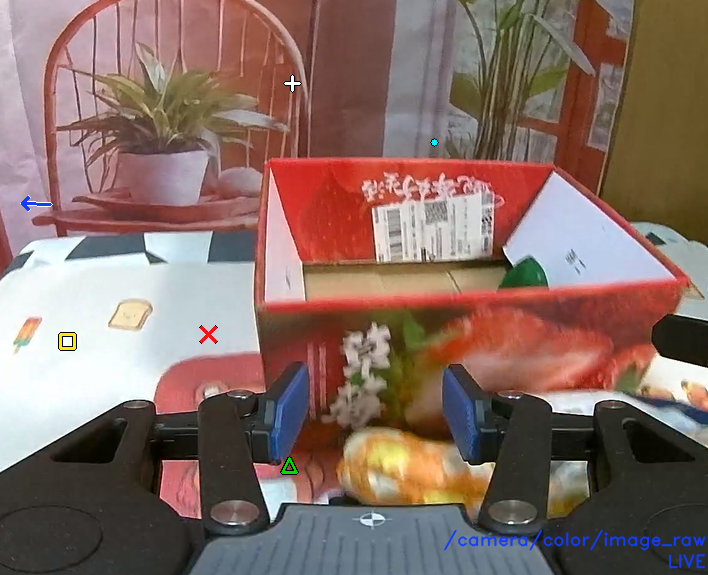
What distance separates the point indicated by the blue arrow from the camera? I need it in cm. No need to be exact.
It's 63 centimetres away.
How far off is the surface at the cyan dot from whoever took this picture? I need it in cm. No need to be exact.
I'd estimate 66 centimetres.
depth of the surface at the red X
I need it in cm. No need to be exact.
The depth is 41 centimetres.
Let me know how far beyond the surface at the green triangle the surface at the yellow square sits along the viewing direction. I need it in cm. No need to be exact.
8 centimetres behind.
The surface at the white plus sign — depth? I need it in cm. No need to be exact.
59 centimetres, roughly.
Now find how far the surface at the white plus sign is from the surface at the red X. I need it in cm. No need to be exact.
About 37 centimetres.
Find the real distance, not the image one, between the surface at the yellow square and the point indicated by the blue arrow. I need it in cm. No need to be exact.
I get 41 centimetres.
